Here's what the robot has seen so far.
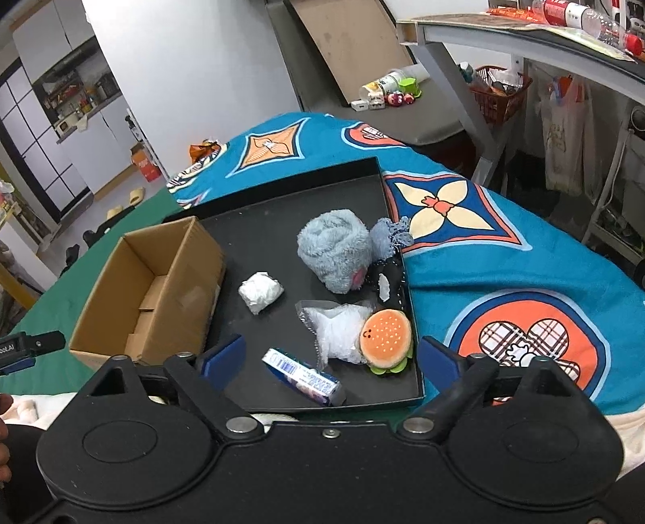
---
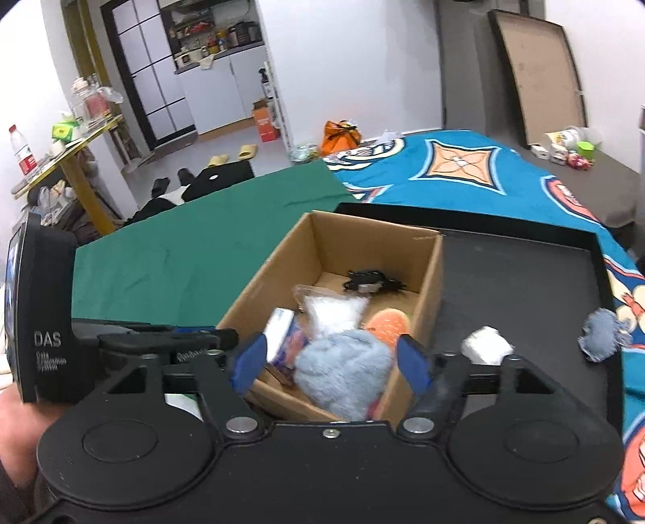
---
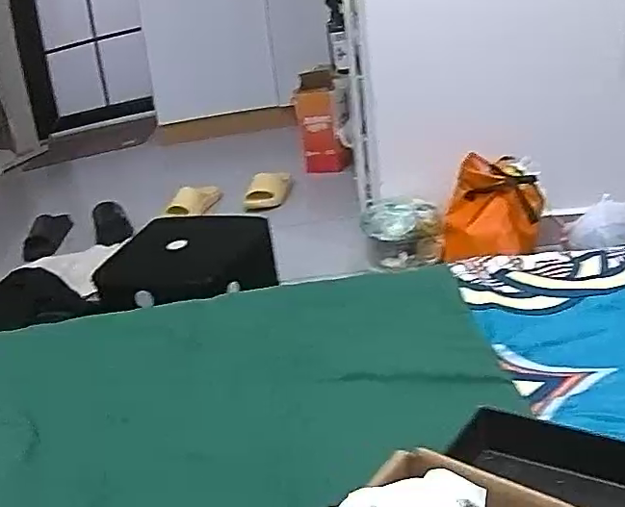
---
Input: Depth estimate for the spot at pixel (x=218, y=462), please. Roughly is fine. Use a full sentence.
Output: The spot at pixel (x=218, y=462) appears at a camera distance of 0.49 m.
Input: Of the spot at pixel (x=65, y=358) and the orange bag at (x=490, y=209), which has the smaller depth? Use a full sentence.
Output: Comparing how far the spot at pixel (x=65, y=358) and the orange bag at (x=490, y=209) are from the camera, the nearer is the spot at pixel (x=65, y=358).
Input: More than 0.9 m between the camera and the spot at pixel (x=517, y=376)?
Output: no
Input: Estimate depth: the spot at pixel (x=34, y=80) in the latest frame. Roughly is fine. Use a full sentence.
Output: The spot at pixel (x=34, y=80) in the latest frame is at a depth of 3.24 m.
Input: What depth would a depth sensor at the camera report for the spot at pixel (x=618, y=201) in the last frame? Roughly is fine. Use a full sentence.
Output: Looking through the camera, the spot at pixel (x=618, y=201) in the last frame is about 1.50 m away.
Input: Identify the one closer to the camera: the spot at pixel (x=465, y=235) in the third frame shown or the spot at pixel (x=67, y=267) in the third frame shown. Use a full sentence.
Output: Between the spot at pixel (x=465, y=235) in the third frame shown and the spot at pixel (x=67, y=267) in the third frame shown, the one more in the foreground is the spot at pixel (x=465, y=235) in the third frame shown.
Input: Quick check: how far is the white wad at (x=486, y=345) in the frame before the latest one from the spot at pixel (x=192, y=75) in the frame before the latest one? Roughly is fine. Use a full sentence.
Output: In the real scene, the white wad at (x=486, y=345) in the frame before the latest one and the spot at pixel (x=192, y=75) in the frame before the latest one are separated by 2.85 m, point to point.
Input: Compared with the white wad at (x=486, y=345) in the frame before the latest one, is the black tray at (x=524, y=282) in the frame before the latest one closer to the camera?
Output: no
